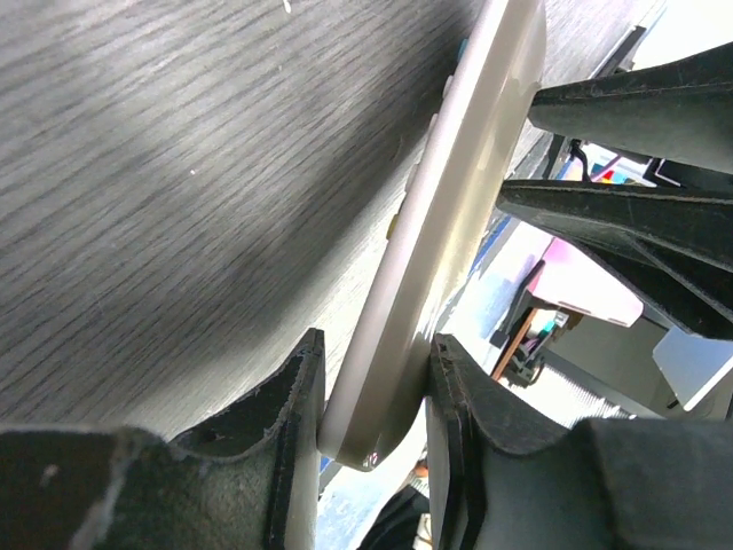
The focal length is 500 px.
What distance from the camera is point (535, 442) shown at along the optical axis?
64 millimetres

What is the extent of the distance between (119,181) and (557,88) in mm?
120

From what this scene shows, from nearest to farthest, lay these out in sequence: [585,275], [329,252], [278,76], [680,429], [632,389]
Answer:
[680,429] < [278,76] < [329,252] < [585,275] < [632,389]

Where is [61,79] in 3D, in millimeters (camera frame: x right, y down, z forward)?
(-37, -24, 62)

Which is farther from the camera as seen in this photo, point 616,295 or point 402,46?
point 616,295

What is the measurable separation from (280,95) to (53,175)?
44mm

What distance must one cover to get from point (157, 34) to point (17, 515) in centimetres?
6.2

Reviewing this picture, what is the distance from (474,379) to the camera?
0.324 ft

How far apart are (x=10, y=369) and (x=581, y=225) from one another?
12.8cm

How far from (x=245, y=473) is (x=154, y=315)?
49mm

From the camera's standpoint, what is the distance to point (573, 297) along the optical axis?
874 mm

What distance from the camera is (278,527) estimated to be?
0.263 ft

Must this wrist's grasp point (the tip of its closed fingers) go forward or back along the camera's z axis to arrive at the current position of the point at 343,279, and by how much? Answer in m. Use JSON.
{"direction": "forward", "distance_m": 0.021}

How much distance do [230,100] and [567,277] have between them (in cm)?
86.1

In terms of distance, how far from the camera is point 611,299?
0.86m

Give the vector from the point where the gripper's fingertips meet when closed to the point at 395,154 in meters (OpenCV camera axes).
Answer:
(0.005, -0.057, 0.006)

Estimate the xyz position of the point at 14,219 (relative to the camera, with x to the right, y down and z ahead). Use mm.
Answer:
(-46, -7, 66)

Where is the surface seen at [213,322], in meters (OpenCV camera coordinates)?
(-0.036, 0.011, 0.117)

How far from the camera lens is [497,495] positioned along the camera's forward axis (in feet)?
0.21

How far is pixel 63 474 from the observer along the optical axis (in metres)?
0.03

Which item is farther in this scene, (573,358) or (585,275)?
(573,358)

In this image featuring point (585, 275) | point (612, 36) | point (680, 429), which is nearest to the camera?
point (680, 429)

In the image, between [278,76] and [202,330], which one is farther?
[202,330]

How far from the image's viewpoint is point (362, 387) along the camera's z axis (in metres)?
0.11

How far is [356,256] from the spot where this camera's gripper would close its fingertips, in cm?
3.4

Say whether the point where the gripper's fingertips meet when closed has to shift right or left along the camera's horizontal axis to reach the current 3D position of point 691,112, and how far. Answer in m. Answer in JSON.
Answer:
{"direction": "right", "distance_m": 0.081}

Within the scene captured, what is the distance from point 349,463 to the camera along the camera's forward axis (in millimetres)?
112
